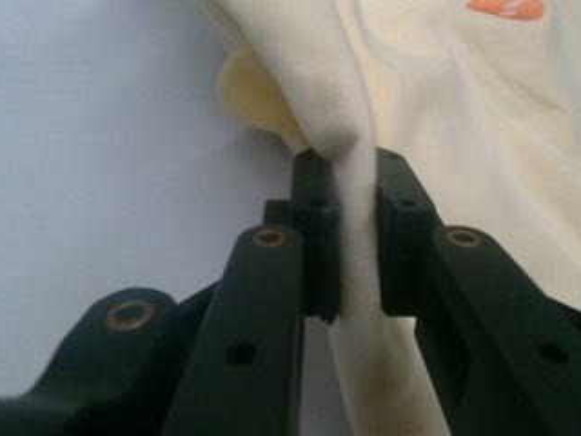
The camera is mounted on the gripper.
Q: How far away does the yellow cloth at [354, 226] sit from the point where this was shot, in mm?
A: 94 millimetres
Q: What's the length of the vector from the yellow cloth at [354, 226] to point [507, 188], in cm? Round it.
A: 7 centimetres
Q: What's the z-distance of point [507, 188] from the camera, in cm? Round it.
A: 13 centimetres
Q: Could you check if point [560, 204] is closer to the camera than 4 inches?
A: no
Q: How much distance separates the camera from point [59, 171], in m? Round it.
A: 0.12 metres
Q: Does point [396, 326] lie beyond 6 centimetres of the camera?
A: yes
